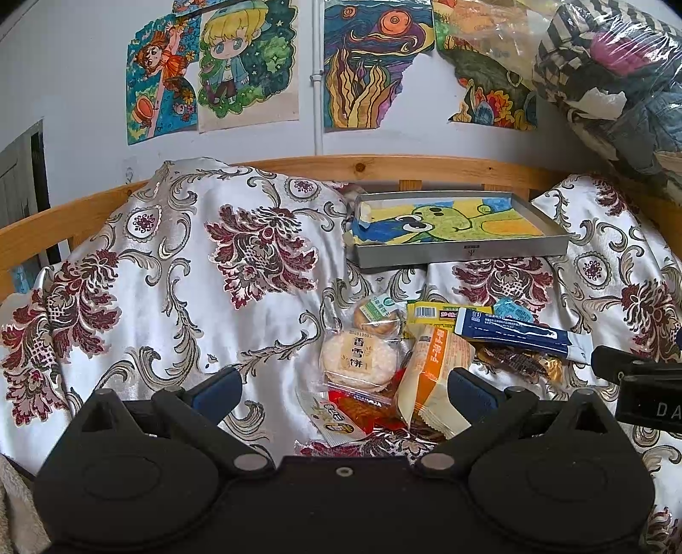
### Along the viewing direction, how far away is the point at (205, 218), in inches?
15.6

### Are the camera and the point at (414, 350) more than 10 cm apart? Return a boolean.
True

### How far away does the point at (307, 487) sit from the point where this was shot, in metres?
0.053

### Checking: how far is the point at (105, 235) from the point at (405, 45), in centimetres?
69.7

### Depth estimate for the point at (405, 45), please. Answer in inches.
21.6

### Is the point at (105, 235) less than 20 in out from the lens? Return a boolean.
True

